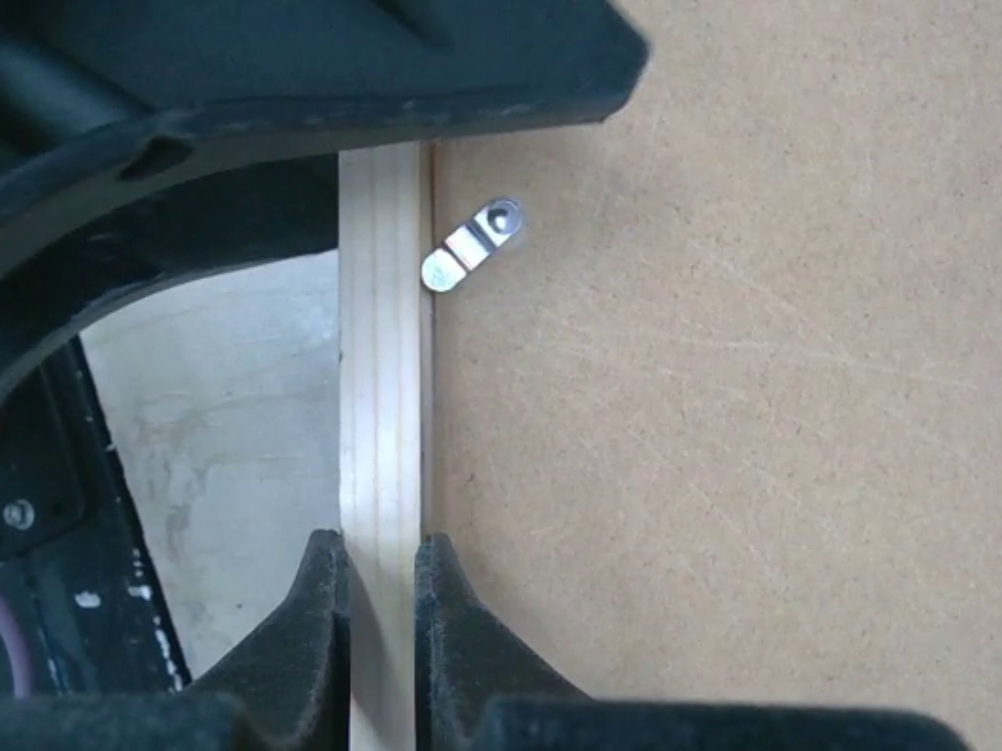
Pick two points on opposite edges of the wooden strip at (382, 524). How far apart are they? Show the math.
Real size ~ 1.3 cm
Opposite edges: (341, 524), (420, 524)
Size in pixels = 420 - 341 = 79 px
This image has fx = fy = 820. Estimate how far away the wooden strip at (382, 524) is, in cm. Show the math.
Depth = focal length * real size / size in pixels = 820 * 1.3 / 79 = 13.5 cm
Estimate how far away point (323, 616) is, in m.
0.101
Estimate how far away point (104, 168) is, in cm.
9.0
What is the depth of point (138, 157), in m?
0.093
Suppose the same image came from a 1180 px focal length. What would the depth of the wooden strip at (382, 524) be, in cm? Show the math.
Depth = focal length * real size / size in pixels = 1180 * 1.3 / 79 = 19.4 cm
